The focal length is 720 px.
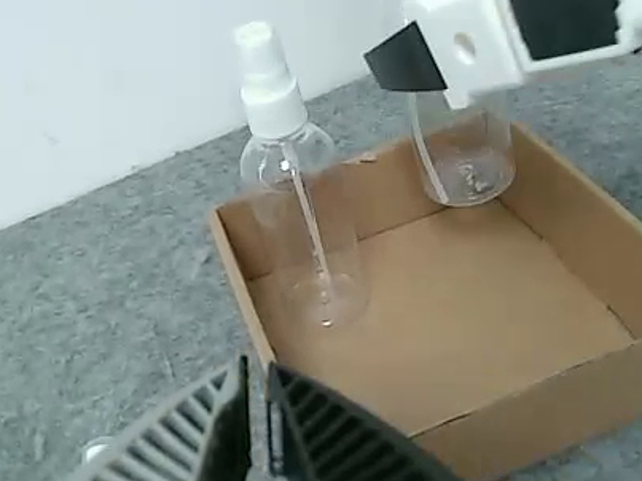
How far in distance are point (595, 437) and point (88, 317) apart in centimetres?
24.5

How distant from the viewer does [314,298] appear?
1.048 ft

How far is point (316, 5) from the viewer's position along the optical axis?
0.472 metres

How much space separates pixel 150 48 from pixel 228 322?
19.9cm

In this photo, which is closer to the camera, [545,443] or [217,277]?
[545,443]

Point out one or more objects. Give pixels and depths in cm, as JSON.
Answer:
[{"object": "boxed bottle", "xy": [297, 209], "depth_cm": 28.8}]

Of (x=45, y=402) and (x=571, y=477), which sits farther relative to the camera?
(x=45, y=402)

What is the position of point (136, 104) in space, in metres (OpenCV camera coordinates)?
(-0.117, -0.086, 0.460)

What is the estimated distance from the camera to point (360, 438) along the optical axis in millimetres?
104

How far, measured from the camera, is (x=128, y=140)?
0.471m

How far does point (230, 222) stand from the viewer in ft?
1.105

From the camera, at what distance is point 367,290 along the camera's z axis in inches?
12.93

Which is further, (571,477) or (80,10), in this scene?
(80,10)

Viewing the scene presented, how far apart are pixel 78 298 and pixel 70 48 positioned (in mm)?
152

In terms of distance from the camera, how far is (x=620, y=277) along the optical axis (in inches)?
11.07

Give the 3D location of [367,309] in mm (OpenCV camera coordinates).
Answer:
(21, 31, 325)

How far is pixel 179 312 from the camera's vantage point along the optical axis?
1.147ft

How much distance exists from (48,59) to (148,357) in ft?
0.655
